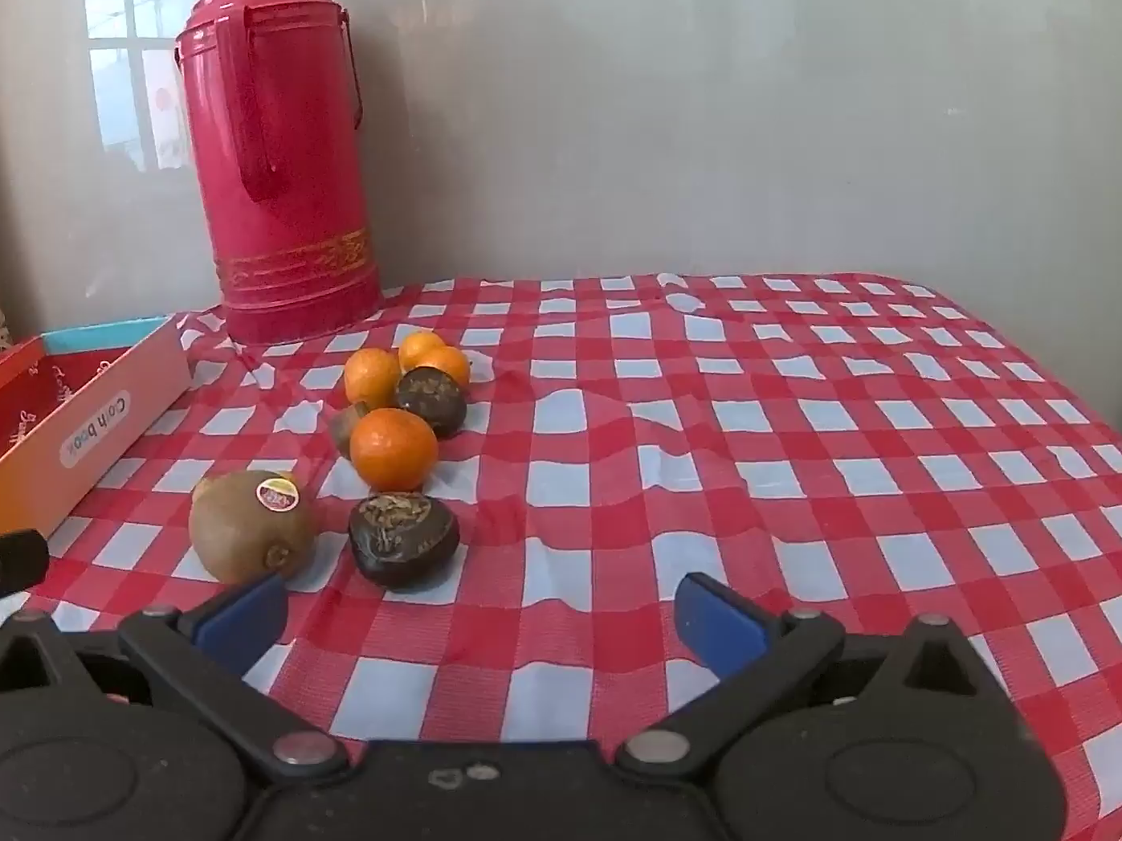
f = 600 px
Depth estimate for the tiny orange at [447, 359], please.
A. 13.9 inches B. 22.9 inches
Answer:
A
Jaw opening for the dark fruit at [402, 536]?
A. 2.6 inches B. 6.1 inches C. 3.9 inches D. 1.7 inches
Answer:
D
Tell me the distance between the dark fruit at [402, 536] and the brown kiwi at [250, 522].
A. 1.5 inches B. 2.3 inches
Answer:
B
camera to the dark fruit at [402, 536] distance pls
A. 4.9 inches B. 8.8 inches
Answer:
B
